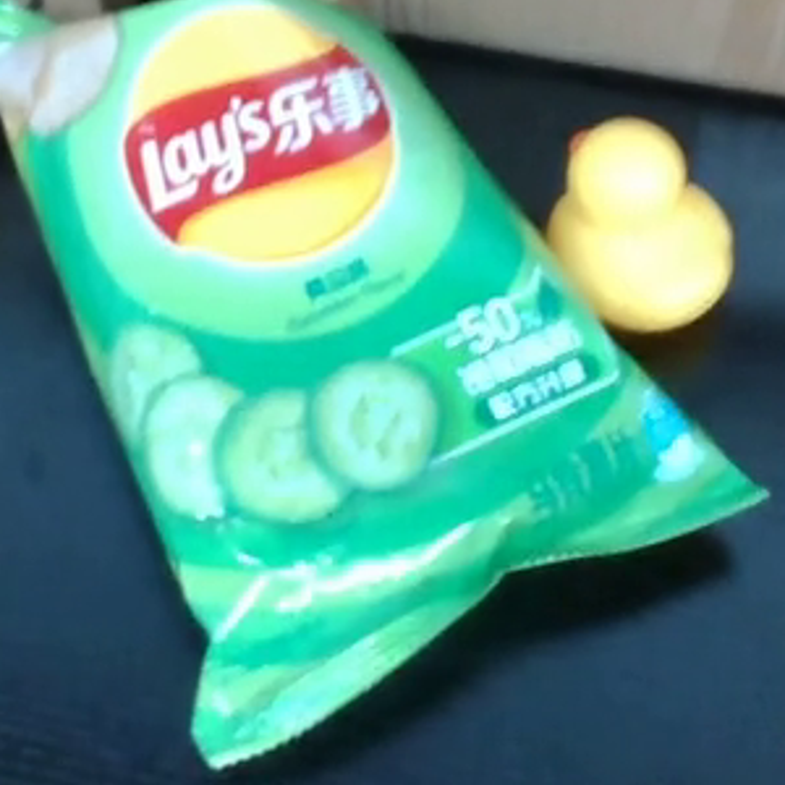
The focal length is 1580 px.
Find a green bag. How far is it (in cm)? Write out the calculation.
Pixel: (372, 409)
Opposite edges: (165, 0), (472, 604)
Size in the image = sqrt((472 - 165)**2 + (604 - 0)**2) = 678 px
Physical size ~ 15.7 cm
Depth = focal length * physical size / size in the image = 1580 * 15.7 / 678 = 36.6 cm
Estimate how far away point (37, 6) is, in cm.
46.1
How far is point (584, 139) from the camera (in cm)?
40.8
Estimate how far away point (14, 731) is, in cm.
36.6
